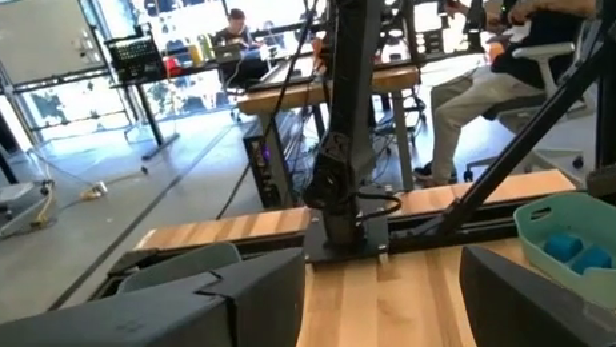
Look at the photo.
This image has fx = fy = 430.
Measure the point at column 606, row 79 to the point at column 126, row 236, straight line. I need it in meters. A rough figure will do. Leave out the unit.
2.9
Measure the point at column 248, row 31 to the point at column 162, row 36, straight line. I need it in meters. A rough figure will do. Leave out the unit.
0.9
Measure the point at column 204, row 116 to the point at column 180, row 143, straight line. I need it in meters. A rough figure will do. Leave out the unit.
0.4
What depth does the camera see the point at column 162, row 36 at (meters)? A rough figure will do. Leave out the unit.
4.3
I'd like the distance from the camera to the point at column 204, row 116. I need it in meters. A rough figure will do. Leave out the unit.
4.7
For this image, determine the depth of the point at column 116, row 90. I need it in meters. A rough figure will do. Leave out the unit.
4.5
